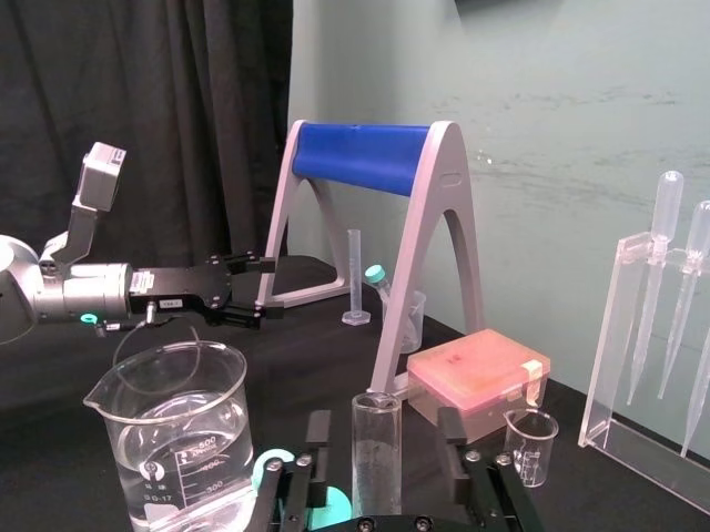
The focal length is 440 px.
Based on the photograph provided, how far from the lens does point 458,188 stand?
415mm

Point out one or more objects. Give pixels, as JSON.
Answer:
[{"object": "test tube", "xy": [376, 454]}]

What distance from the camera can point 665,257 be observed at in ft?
1.048

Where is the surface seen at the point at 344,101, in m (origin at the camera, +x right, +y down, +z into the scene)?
(-0.040, -0.461, 1.169)

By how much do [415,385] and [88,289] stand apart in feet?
1.059

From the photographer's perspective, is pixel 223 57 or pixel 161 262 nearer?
pixel 223 57

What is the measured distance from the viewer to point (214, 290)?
0.438m

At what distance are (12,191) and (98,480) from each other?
40.37 inches

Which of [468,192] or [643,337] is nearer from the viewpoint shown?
[643,337]

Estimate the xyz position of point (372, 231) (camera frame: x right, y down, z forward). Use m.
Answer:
(0.034, -0.113, 1.174)

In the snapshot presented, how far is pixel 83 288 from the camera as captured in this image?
40.4 cm

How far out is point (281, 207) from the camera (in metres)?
0.623

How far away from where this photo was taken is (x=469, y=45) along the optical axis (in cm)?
79.8

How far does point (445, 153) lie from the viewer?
1.288ft

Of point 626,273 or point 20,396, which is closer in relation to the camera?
point 626,273

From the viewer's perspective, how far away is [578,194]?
26.92 inches

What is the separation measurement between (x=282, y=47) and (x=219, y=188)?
427 mm

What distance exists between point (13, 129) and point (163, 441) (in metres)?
1.139
